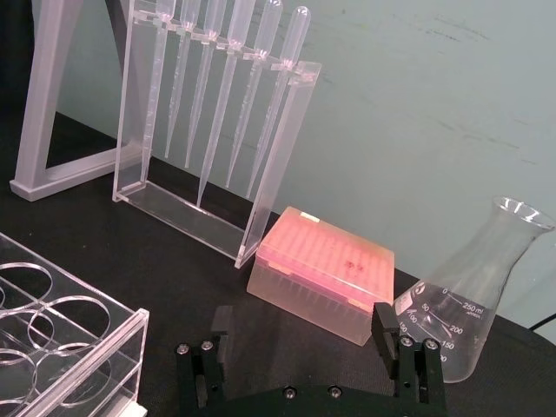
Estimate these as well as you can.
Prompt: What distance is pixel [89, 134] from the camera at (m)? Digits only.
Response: 0.466

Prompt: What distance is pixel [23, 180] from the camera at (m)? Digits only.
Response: 0.311

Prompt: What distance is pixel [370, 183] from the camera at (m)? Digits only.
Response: 0.691

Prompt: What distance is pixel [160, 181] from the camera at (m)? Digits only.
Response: 0.411

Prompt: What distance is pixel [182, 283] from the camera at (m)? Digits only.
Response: 0.290

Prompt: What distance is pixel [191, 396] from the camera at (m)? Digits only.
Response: 0.118

